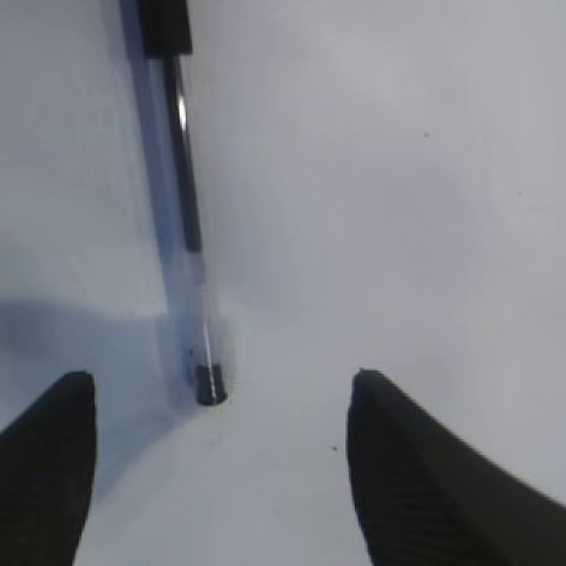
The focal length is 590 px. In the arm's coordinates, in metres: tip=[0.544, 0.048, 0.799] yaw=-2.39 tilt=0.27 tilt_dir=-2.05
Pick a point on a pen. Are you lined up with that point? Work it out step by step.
Pen: at (166, 25)
Going straight down, the gripper lands at: (194, 355)
Gap right in the image ~ -0.007 m
Gap up in the image ~ 0.076 m
Image right, in the arm's axes = (cos(yaw), sin(yaw)) = (cos(-2.39), sin(-2.39)) = (-0.731, -0.683)
Image up, in the arm's axes = (-sin(yaw), cos(yaw)) = (0.683, -0.731)
Move = gap right * image right + gap up * image up = -0.007 * (-0.731, -0.683) + 0.076 * (0.683, -0.731) = (0.057, -0.051) m
Goal = tip + move = (0.544, 0.048) + (0.057, -0.051) = (0.601, -0.003) m
Distance to move = sqrt(0.057**2 + (-0.051)**2) = 0.076 m
Lined up (within 0.02 m)? 0.076 >= 0.02, so no
